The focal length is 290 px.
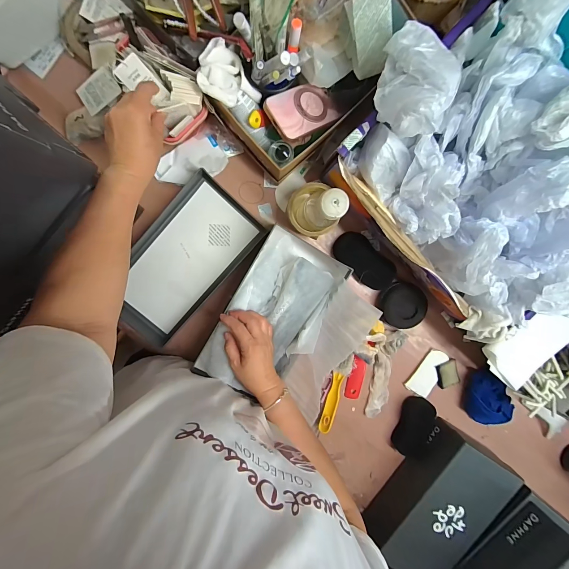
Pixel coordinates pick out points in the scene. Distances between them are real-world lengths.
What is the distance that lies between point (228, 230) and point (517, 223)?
46.5 cm

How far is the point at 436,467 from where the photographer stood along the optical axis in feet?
2.047

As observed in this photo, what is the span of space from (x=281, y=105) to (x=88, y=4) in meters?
0.347

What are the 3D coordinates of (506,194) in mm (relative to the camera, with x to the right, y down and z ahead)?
(289, -117, 384)

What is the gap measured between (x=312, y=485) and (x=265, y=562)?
104 mm

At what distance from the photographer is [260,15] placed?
395mm

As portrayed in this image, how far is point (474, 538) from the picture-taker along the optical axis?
0.597 meters

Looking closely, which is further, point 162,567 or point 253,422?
point 253,422

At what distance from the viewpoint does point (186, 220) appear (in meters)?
0.555

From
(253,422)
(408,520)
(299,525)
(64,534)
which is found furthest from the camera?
(408,520)

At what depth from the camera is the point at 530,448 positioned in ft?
2.337

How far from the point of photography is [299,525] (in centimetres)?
23.9

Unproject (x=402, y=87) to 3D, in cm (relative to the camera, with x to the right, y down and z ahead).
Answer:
(14.6, -24.4, 36.5)

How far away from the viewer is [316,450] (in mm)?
454

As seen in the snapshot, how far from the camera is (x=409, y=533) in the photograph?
586 mm

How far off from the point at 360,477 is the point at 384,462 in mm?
63

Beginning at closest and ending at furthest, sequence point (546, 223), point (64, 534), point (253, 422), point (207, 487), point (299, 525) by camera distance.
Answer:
1. point (64, 534)
2. point (207, 487)
3. point (299, 525)
4. point (253, 422)
5. point (546, 223)

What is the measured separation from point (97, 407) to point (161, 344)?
0.355 meters

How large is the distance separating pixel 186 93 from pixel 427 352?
0.650 metres

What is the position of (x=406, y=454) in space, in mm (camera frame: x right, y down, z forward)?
(271, 378, 656)

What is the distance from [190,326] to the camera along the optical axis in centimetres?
58.0

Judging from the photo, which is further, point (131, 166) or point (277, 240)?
point (277, 240)

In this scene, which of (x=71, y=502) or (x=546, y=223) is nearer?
(x=71, y=502)
